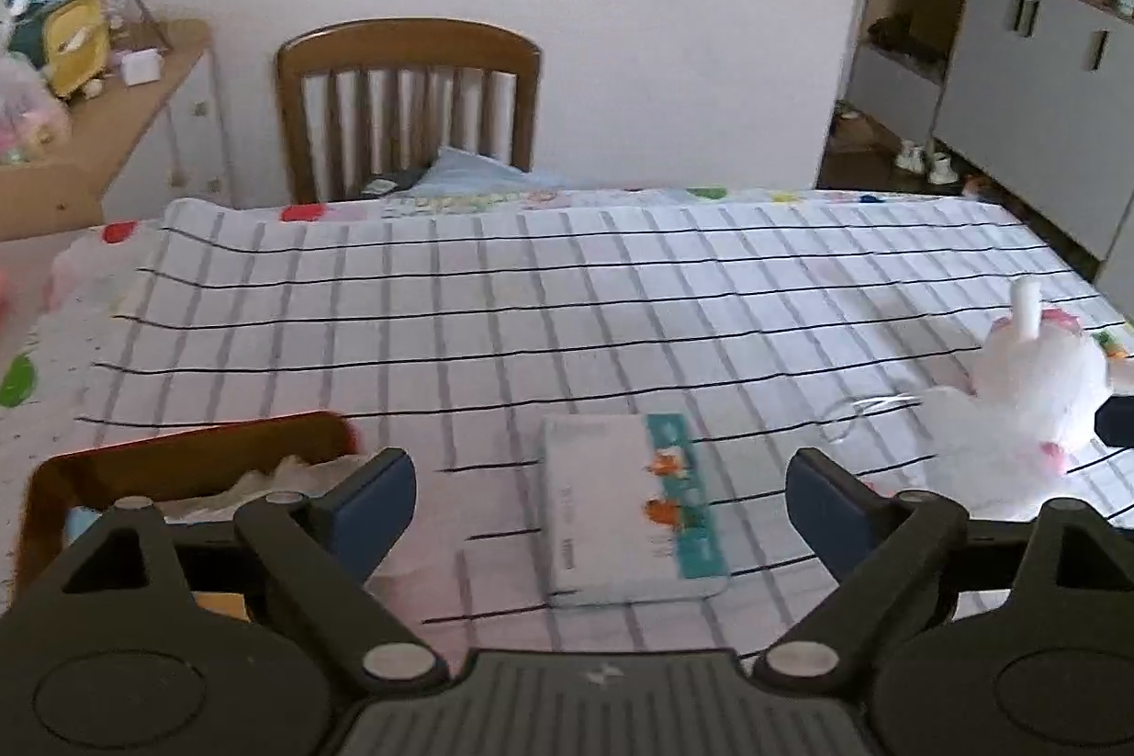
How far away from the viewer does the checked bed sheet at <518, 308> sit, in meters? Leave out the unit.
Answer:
0.492
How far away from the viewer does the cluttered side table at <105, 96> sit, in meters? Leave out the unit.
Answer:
0.729
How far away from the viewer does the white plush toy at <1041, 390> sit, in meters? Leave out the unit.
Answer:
0.375
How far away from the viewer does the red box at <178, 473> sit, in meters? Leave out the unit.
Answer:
0.290
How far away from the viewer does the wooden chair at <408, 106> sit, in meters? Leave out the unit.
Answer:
1.133
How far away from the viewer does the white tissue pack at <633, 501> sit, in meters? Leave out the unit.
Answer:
0.335
